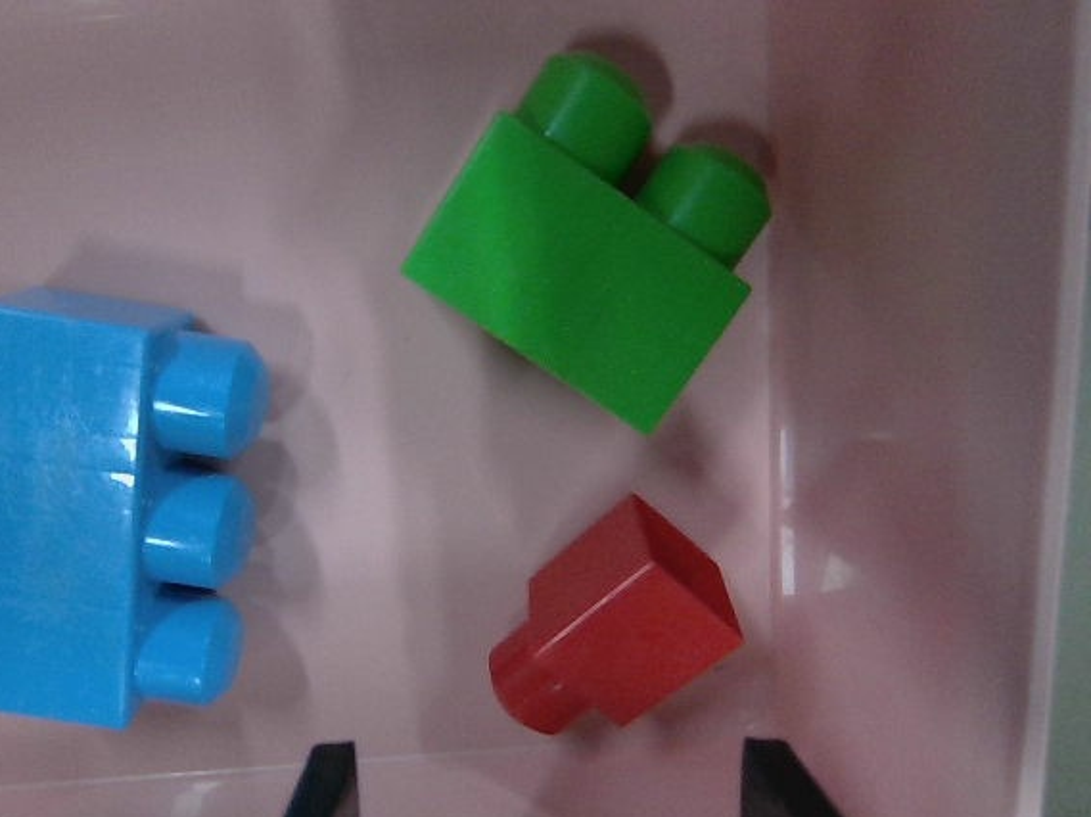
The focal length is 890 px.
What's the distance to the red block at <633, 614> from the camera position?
197 mm

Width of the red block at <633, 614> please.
43 mm

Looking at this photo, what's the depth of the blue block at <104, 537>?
194 mm

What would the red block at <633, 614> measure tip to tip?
61 mm

